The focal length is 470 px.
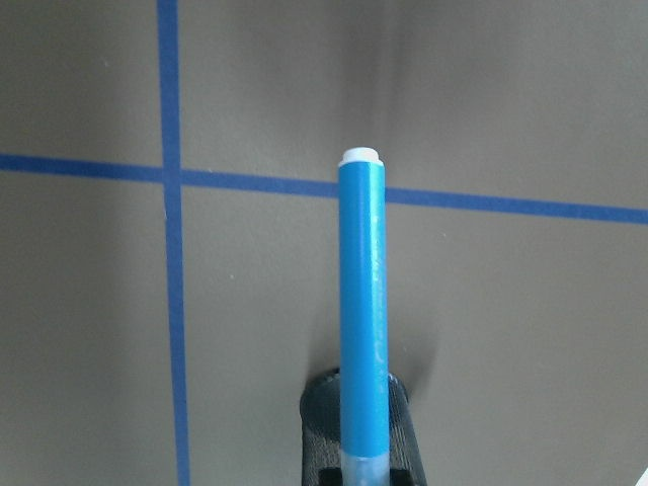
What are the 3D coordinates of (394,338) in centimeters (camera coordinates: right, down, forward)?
(5.0, 7.0, 33.4)

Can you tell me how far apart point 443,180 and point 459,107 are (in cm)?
4.3

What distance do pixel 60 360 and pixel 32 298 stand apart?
2.08 inches

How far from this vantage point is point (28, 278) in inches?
11.76

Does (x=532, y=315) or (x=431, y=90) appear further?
(x=532, y=315)

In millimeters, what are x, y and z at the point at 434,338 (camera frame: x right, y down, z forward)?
(80, 70, 336)

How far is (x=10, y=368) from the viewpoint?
1.080ft

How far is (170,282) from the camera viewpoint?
0.305 meters

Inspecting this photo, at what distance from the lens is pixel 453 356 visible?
345mm

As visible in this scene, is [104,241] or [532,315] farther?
[532,315]

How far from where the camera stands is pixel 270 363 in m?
0.339

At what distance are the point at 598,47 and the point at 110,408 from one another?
1.309 feet

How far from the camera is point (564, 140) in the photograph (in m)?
0.276

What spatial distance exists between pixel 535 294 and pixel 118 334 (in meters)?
0.288

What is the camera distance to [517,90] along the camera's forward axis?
10.31 inches

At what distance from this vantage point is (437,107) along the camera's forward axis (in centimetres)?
26.4

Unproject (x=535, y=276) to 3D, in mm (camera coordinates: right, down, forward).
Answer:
(143, 24, 317)

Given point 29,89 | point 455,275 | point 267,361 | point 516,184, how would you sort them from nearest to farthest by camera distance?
point 29,89 → point 516,184 → point 455,275 → point 267,361

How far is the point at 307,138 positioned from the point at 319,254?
0.249 feet

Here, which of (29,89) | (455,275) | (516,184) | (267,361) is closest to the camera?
(29,89)

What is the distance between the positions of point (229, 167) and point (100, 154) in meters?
0.073

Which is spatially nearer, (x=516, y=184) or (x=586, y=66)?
(x=586, y=66)

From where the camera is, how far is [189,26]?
24.0 centimetres
